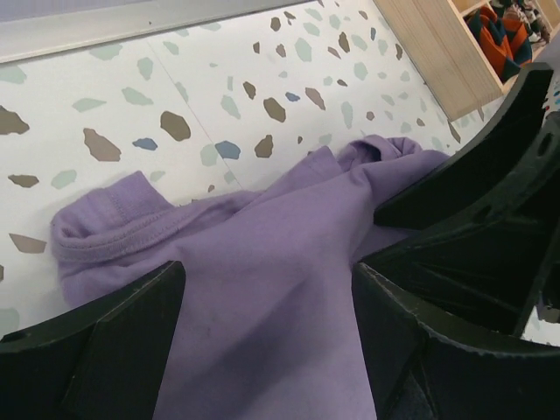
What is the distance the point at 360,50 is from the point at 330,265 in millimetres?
212

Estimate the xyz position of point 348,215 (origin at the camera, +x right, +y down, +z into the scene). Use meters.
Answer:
(0.037, 0.002, 0.200)

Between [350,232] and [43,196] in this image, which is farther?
[350,232]

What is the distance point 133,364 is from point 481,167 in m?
0.190

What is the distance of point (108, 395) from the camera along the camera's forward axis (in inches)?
3.30

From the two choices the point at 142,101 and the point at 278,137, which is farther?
the point at 278,137

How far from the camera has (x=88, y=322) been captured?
8.1 centimetres

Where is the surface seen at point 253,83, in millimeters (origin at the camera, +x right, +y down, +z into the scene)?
(-22, -86, 227)

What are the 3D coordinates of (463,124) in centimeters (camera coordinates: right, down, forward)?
(18.7, -9.3, 35.6)

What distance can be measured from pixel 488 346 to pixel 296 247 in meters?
0.114

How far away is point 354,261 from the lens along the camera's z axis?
0.677 feet

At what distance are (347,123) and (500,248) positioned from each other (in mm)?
156

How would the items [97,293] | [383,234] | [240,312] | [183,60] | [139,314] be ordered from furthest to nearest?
[383,234] → [183,60] → [240,312] → [97,293] → [139,314]

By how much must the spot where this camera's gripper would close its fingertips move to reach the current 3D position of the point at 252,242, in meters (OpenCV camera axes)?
(-0.008, -0.010, 0.015)

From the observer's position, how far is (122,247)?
144 mm

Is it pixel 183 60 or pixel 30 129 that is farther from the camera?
pixel 183 60

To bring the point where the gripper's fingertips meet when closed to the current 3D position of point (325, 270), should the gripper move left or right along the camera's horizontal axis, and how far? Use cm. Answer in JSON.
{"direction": "right", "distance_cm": 2.9}

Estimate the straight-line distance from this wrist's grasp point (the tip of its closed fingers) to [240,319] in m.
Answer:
0.030

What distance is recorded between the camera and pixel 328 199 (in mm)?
198

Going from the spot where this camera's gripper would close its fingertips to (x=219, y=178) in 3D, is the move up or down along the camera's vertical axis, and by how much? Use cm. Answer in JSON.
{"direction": "up", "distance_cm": 4.4}

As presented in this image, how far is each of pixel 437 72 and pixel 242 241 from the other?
0.911 feet

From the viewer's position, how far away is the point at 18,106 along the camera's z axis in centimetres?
15.4

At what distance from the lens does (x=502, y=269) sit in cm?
14.4

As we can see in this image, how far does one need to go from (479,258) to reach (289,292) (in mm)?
87

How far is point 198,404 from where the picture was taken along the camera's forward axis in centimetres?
14.7

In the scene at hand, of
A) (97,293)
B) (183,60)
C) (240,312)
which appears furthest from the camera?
(183,60)

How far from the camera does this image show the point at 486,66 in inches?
11.68
